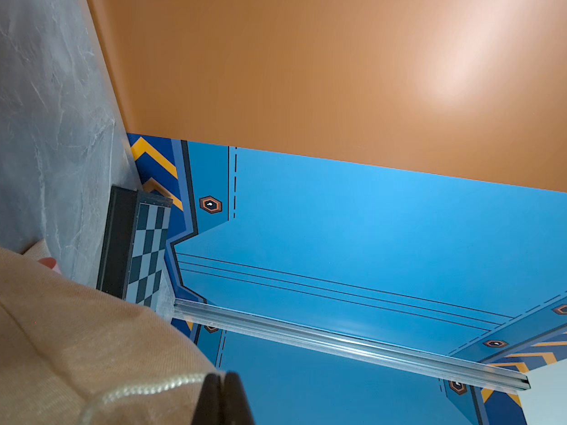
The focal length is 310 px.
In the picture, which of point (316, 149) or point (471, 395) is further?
point (471, 395)

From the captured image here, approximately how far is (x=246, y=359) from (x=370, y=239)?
1.652 feet

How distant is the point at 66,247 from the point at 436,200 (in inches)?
19.64

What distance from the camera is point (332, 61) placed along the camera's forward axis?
349 mm

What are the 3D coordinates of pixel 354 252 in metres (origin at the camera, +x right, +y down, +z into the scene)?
(0.127, 0.071, 0.614)

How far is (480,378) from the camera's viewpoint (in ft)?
3.02

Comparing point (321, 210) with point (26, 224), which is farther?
point (321, 210)

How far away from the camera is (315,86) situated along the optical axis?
1.220ft

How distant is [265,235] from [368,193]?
8.09 inches

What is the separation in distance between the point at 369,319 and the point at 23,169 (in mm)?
784

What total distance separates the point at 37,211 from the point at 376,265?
0.57 m

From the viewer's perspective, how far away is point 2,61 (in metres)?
0.19

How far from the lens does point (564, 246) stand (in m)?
0.55

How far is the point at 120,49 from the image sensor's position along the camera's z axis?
344 millimetres

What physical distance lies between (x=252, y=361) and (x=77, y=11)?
82.7 centimetres

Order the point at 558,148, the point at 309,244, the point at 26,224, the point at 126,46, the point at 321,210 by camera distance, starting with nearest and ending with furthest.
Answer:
1. the point at 26,224
2. the point at 126,46
3. the point at 558,148
4. the point at 321,210
5. the point at 309,244

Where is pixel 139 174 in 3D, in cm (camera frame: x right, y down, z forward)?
(-25.3, -6.3, 49.9)

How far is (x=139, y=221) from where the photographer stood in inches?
15.47

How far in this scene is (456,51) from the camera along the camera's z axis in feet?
1.11

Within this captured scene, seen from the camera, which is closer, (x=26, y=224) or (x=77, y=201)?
(x=26, y=224)

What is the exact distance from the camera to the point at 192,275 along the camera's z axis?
758 millimetres

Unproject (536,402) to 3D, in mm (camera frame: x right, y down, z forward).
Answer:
(621, 451, 905)

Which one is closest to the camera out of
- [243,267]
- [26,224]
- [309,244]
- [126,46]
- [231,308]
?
[26,224]
